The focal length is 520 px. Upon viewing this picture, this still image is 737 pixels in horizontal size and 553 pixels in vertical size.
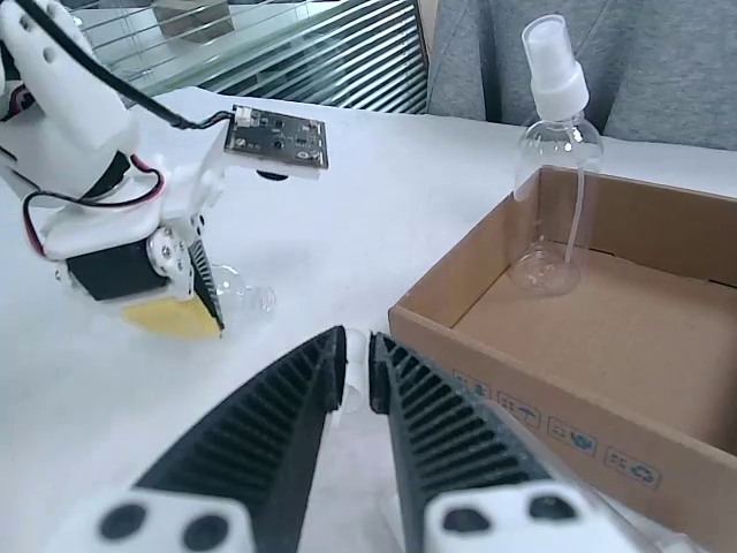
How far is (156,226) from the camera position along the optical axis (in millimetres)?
207

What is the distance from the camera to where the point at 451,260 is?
274mm

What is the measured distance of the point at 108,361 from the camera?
30.7 centimetres

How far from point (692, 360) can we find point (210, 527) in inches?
10.17

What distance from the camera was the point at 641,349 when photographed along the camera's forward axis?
0.268 metres

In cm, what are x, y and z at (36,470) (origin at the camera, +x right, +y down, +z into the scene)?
(-16.9, 9.5, 25.5)

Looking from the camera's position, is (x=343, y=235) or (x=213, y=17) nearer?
(x=343, y=235)

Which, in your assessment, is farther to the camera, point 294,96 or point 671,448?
point 294,96

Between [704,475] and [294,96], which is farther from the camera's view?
[294,96]

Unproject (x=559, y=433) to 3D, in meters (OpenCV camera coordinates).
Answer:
(0.071, 0.062, 0.207)

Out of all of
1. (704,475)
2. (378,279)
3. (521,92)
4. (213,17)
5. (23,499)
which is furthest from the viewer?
(213,17)

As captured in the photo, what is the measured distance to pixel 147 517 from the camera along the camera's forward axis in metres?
0.073

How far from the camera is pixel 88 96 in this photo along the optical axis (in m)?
0.191

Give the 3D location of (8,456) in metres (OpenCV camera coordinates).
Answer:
(-0.188, 0.091, 0.262)

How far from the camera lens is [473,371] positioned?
0.722 feet

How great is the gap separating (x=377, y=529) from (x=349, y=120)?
1.398 ft

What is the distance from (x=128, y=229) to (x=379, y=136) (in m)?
0.343

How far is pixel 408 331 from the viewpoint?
0.239 m

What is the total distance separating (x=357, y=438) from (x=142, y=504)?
17.8 cm

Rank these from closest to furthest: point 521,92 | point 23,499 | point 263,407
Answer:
point 263,407
point 23,499
point 521,92

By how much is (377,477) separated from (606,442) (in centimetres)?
9.7

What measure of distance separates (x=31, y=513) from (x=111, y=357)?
9.4 cm

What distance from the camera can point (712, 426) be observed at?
0.754ft
